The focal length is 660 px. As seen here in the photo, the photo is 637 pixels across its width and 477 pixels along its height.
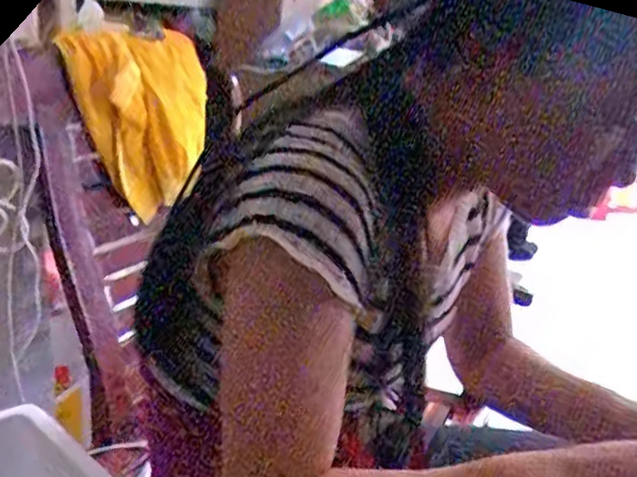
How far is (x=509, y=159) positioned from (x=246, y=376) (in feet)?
0.870

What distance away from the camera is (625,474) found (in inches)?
17.53

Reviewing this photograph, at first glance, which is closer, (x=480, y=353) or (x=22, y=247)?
(x=480, y=353)

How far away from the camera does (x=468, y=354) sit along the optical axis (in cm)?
71.8

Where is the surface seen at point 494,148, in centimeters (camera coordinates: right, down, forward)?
(14.1, -7.2, 53.0)

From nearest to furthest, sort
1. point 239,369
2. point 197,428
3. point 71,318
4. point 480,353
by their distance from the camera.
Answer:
point 239,369, point 197,428, point 480,353, point 71,318

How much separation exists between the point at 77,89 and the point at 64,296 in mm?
305

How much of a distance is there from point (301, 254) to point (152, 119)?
2.285 ft

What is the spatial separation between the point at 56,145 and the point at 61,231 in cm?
12.7

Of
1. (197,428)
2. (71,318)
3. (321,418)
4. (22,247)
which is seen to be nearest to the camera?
(321,418)

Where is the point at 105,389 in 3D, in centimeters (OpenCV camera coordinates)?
(-31.4, 22.2, 97.6)

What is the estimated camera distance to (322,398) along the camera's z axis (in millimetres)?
475

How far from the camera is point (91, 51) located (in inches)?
40.08

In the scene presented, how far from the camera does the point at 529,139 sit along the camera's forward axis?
1.414ft

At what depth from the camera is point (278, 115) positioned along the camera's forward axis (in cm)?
51.5

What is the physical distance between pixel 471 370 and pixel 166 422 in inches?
12.92

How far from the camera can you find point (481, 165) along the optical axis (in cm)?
57.3

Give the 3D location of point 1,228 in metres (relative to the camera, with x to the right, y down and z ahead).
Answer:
(-0.400, -0.012, 0.835)

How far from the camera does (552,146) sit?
14.89 inches

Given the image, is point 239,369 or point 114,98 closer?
point 239,369

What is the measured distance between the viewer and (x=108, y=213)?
3.359 ft

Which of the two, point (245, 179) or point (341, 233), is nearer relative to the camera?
point (341, 233)
